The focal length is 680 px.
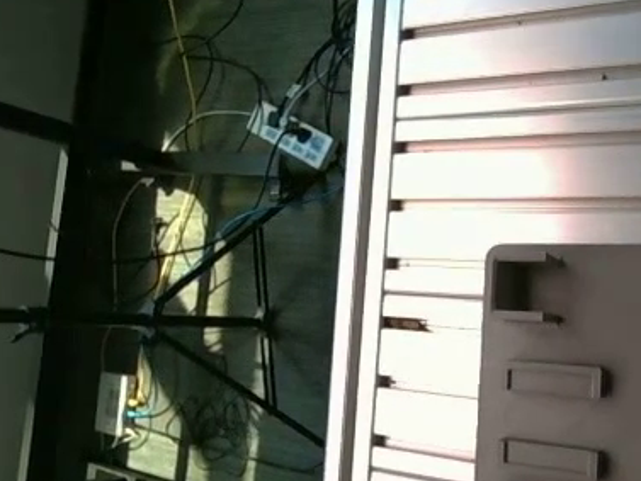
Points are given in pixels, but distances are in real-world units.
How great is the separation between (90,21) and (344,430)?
4.792ft

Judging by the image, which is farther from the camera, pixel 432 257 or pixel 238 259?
pixel 238 259

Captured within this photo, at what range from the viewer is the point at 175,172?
1.396 meters

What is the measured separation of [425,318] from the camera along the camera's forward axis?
36.6 centimetres

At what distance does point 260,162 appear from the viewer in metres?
1.314

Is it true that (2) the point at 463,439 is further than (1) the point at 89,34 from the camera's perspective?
No

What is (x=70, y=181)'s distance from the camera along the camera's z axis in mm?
1512

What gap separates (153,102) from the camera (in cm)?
149.1

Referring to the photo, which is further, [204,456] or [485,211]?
[204,456]

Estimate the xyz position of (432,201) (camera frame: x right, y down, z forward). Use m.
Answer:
(0.063, -0.022, 0.375)

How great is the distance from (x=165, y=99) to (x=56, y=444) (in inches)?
31.48

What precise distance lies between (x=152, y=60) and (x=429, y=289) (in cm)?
127.6

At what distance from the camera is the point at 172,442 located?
136.5 cm

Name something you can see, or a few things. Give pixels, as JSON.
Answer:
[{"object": "tray", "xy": [618, 327]}]

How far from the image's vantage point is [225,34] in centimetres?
141.8

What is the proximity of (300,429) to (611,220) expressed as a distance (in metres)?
0.968

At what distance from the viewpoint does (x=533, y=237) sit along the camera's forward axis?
0.339m

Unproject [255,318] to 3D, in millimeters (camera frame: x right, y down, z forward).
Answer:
(-119, 149, 1290)
